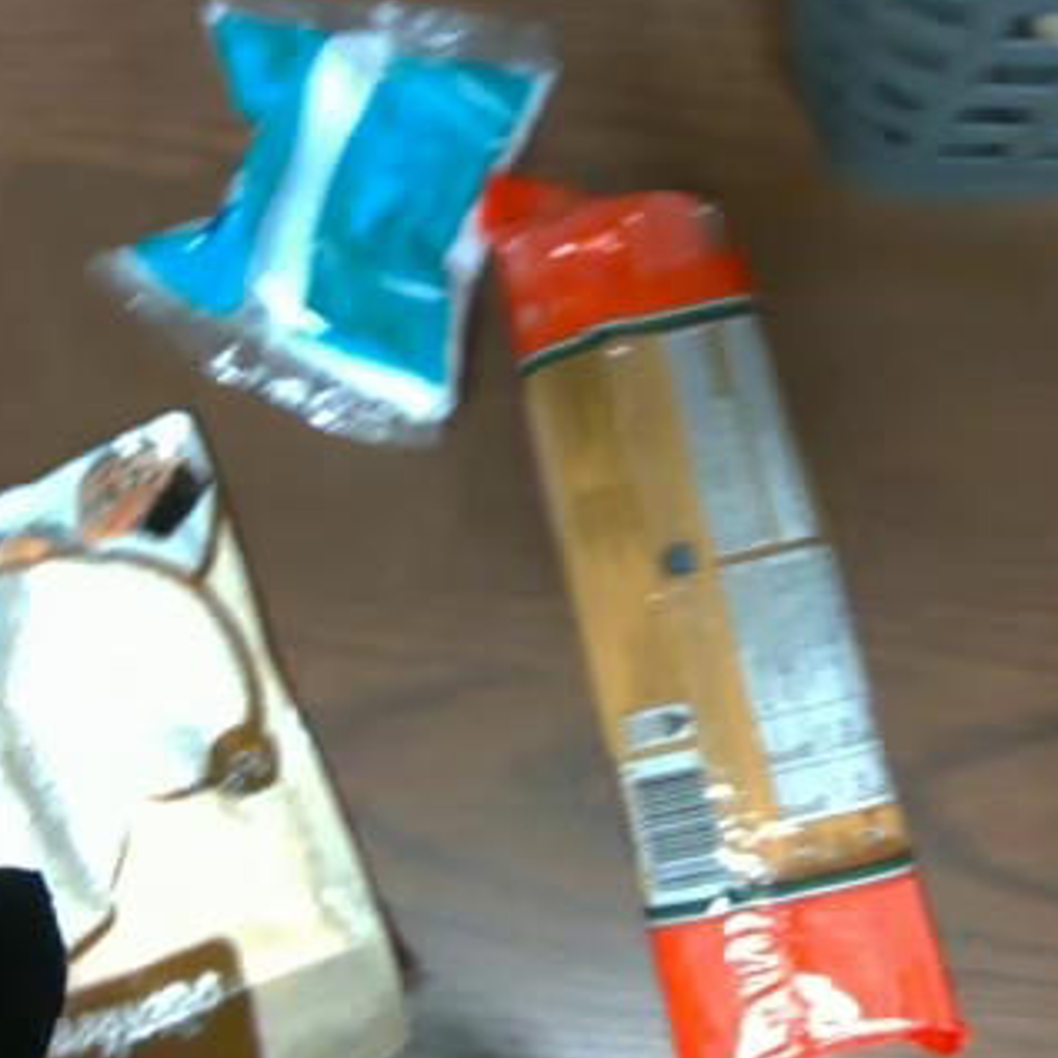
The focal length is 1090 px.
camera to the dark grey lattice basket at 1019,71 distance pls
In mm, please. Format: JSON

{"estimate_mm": 294}

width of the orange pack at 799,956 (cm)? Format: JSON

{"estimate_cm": 8.0}

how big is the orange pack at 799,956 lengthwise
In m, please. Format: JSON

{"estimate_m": 0.268}

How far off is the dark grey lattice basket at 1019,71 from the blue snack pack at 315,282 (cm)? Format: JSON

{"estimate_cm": 20.9}

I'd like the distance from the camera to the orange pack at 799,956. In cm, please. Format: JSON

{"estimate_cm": 31.4}

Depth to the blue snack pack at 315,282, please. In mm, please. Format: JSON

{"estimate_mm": 330}

